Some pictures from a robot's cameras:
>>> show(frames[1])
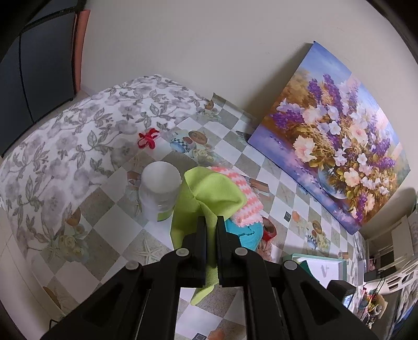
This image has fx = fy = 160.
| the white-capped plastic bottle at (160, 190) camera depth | 0.181 m |
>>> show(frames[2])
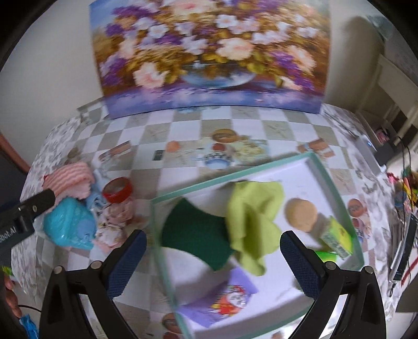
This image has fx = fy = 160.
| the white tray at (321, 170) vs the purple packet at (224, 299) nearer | the purple packet |
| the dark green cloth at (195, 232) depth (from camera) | 0.196 m |
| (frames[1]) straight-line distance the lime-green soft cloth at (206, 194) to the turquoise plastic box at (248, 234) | 0.100 m |
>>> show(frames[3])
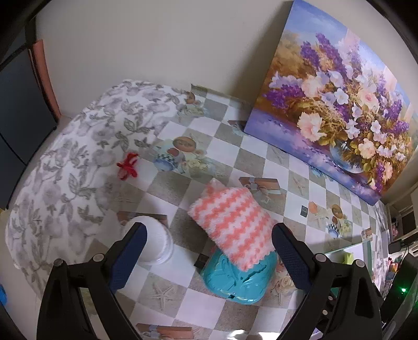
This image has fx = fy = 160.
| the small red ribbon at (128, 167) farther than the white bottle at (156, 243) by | 0.120 m |
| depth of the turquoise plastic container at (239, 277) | 0.154 m |
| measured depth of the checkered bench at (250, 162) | 0.345 m |
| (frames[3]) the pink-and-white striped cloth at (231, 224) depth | 0.173 m |
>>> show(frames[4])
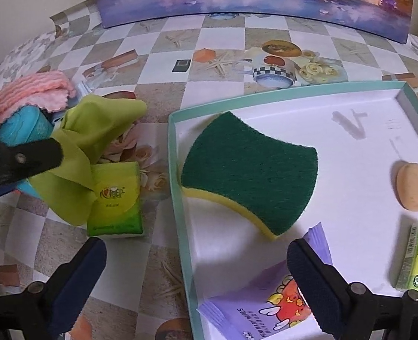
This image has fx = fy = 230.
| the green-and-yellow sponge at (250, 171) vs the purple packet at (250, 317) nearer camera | the purple packet |
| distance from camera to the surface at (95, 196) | 0.165 m |
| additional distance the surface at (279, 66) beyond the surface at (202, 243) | 0.075 m |
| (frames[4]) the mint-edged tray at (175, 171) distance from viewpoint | 0.177 m |
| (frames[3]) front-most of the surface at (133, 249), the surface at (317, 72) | the surface at (133, 249) |
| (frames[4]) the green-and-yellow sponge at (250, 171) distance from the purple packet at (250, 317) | 0.100 m |
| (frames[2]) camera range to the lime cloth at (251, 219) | 0.190 m |
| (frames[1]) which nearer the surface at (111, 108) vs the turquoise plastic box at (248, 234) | the turquoise plastic box at (248, 234) |
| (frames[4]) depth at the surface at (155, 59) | 0.282 m |
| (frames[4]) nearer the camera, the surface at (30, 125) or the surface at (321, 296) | the surface at (321, 296) |
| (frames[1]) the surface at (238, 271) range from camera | 0.066 m |
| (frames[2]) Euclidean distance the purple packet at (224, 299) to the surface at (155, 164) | 0.249 m |
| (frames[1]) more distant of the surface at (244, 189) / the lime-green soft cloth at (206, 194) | the surface at (244, 189) |
